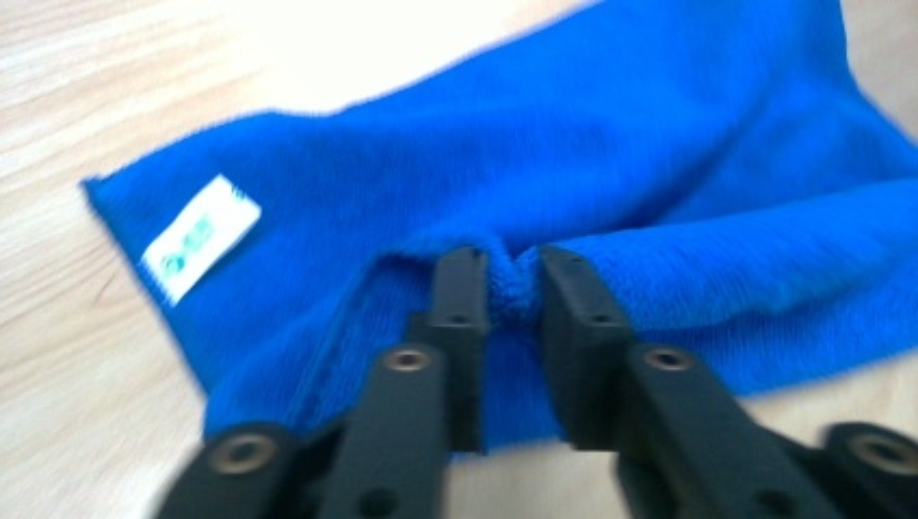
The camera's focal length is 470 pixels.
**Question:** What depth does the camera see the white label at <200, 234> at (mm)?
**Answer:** 130 millimeters.

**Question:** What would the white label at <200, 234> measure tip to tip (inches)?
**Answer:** 1.3 inches.

